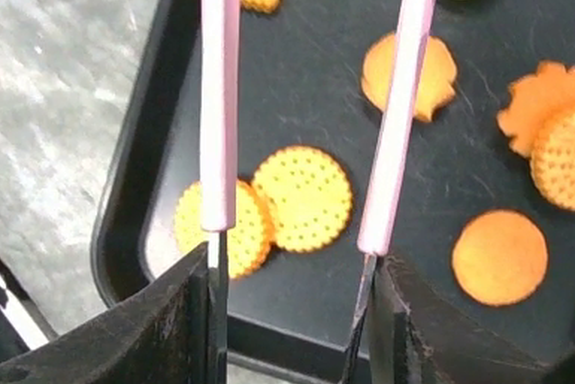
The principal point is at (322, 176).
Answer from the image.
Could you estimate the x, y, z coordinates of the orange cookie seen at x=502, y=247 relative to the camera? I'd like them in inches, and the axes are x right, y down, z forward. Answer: (3.2, 1.3, 11.6)
